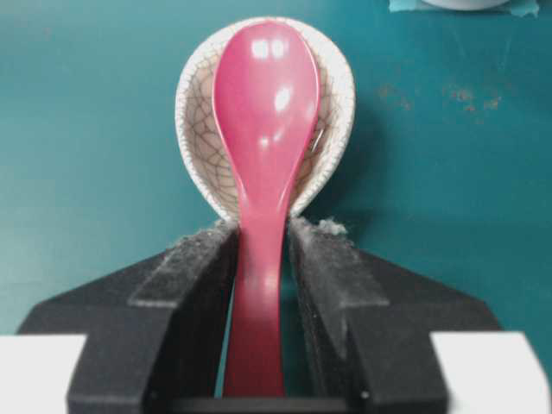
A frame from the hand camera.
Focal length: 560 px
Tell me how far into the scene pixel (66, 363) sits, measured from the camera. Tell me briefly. Depth: 7.6 centimetres.
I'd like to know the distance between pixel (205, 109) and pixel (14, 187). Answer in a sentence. It's about 7.8 centimetres.
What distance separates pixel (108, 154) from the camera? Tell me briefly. 21.6 centimetres.
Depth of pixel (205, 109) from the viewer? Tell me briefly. 20.0 centimetres from the camera.
